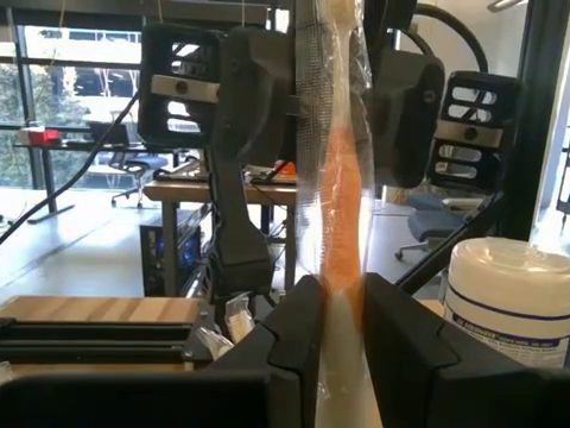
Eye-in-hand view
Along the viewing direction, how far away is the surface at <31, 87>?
The surface at <31, 87> sits about 4.023 m away.

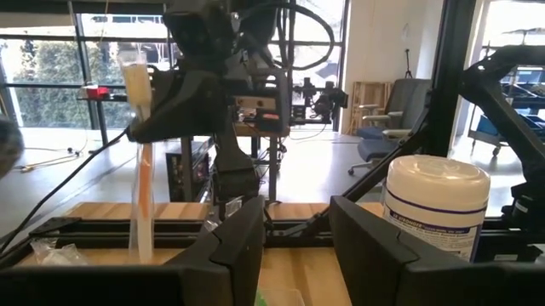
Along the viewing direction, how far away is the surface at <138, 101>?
The surface at <138, 101> sits about 0.210 m away.

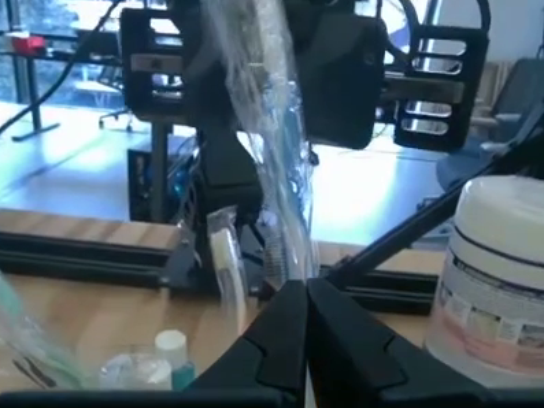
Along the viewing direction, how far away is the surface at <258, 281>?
The surface at <258, 281> sits about 0.542 m away.

